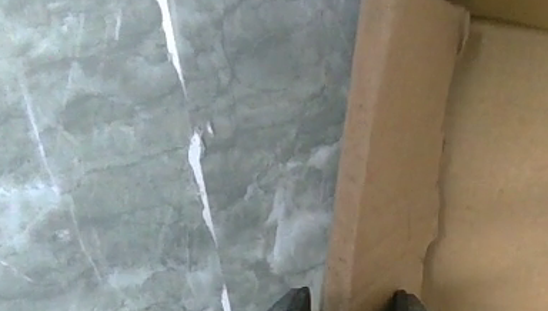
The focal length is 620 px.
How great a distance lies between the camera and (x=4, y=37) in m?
0.160

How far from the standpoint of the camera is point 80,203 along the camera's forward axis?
163 mm

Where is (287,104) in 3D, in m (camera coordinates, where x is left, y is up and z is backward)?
(-0.004, 0.013, -0.164)

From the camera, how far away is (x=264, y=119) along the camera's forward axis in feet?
0.538

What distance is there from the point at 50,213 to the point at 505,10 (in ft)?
0.405

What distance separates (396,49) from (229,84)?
5.6 cm

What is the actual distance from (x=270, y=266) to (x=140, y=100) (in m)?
0.053

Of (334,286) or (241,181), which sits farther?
(241,181)

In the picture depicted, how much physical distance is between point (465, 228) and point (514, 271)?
0.020 m

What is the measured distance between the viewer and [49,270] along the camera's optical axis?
16.4 cm

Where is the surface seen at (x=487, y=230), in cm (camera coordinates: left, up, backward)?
(-6.1, -2.1, -16.8)

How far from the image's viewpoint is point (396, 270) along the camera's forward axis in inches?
5.78

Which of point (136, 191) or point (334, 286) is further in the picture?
point (136, 191)

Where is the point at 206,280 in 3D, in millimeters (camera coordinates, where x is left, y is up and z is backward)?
(17, -33, -166)

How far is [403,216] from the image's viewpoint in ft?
0.473

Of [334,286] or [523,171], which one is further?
[523,171]

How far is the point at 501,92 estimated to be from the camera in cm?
16.2

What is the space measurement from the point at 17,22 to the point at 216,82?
0.046 m

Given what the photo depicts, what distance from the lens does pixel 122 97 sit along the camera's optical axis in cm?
16.2

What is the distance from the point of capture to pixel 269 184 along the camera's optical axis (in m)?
0.165

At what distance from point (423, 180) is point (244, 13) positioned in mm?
61
